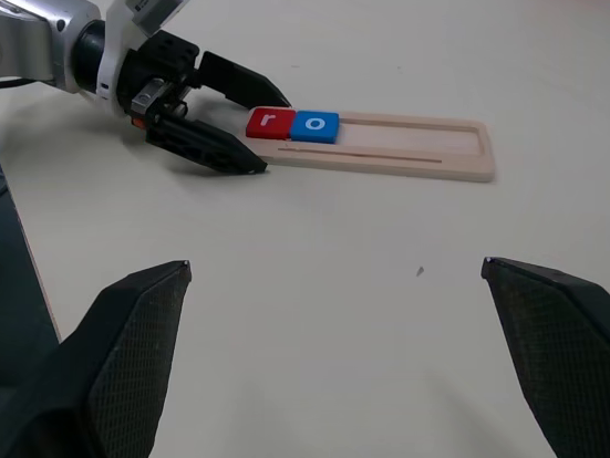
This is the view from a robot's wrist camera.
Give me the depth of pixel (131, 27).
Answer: In camera coordinates, pixel (131, 27) has a depth of 26 cm.
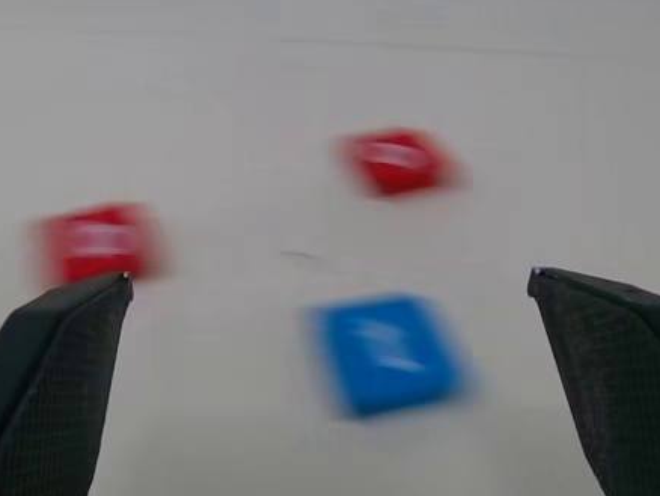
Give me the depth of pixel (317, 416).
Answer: In camera coordinates, pixel (317, 416) has a depth of 14 cm.
